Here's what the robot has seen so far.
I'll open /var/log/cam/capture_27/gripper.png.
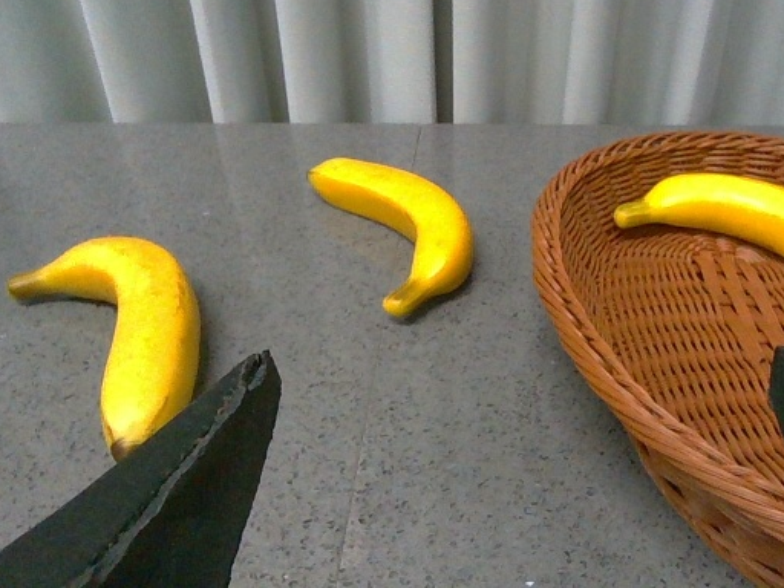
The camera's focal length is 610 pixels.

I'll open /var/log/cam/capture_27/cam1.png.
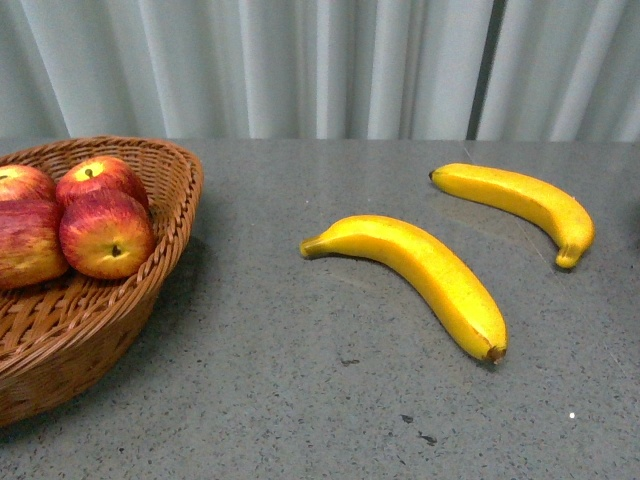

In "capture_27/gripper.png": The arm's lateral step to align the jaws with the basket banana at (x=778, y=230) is 191 millimetres right.
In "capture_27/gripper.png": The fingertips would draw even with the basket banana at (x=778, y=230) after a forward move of 251 millimetres.
